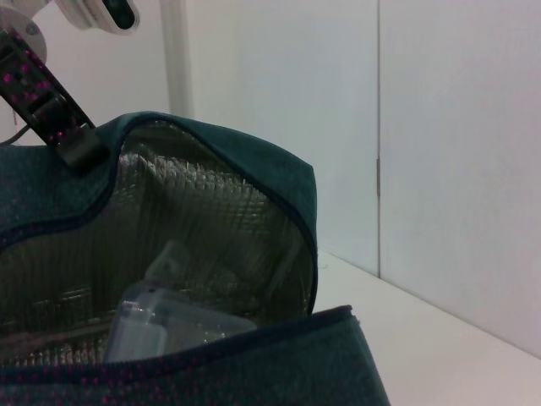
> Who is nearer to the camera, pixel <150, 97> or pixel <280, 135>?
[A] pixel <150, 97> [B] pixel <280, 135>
B
